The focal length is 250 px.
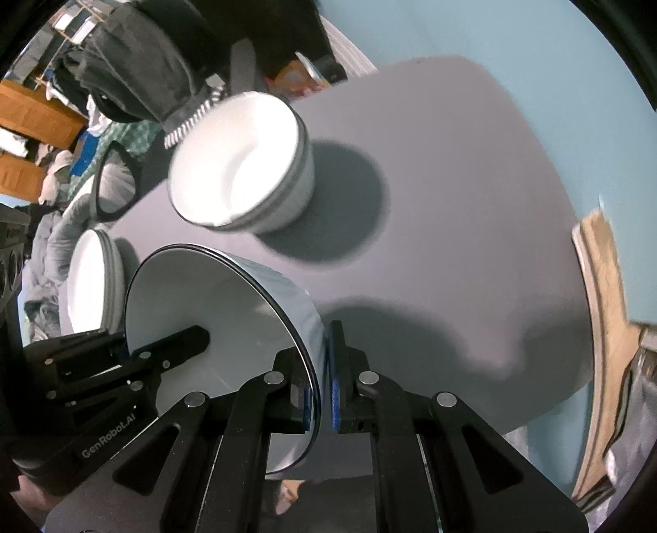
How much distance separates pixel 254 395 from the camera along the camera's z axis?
7.2 cm

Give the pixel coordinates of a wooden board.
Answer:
(603, 307)

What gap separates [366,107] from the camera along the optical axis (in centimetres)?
21.4

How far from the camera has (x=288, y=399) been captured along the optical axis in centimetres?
7.5

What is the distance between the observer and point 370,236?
0.673 ft

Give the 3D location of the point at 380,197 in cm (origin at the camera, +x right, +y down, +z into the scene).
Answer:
(5.2, -5.9, 20.5)

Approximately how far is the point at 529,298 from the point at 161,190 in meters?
0.43

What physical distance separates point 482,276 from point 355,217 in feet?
0.39

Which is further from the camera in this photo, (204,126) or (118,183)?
(118,183)

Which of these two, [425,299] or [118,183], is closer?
[425,299]

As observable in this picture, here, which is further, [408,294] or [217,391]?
[408,294]

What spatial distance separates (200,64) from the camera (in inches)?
18.01

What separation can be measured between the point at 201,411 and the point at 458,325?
0.618 ft

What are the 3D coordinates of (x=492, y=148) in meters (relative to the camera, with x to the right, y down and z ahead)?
(0.161, -0.109, 0.176)

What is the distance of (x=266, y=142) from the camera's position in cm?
19.1

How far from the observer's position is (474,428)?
5.3cm

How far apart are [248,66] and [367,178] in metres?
0.37

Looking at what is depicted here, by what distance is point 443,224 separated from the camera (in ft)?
0.62
